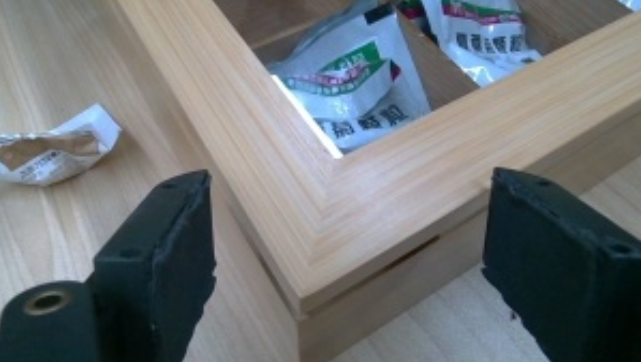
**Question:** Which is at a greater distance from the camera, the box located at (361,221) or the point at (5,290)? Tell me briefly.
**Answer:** Looks like the point at (5,290).

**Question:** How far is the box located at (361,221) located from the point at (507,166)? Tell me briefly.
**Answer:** 3.7 cm

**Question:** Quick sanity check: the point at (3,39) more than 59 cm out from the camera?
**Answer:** No

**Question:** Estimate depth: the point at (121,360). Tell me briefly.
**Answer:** Roughly 6.9 cm.

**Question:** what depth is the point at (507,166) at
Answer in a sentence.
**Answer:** The camera is 10.7 cm from the point at (507,166).

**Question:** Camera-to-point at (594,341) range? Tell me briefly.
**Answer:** About 7.1 cm.

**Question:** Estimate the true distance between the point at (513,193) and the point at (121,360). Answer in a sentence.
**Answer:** My estimate is 7.0 cm.

